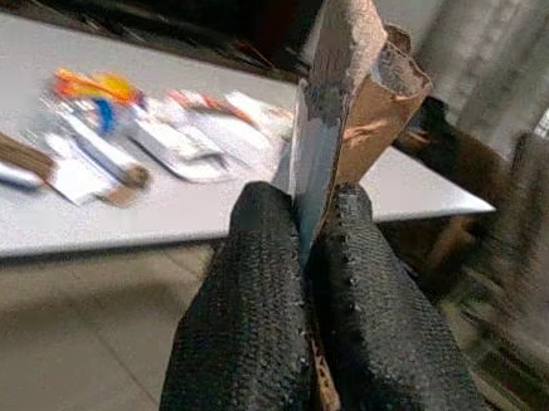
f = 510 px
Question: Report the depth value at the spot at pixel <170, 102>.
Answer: It's about 70.8 centimetres away.

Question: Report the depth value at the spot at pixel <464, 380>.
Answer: It's about 6.2 centimetres away.

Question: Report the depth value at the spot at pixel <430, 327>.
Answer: It's about 6.4 centimetres away.

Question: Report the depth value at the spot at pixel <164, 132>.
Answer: It's about 59.9 centimetres away.

